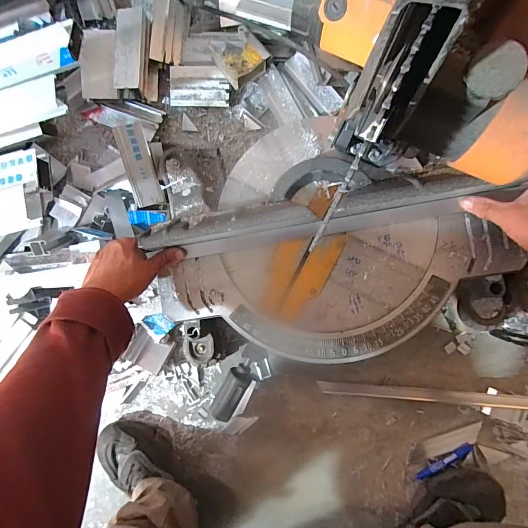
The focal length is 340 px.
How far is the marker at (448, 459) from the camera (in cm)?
55.3
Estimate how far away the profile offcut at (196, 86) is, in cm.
61.1
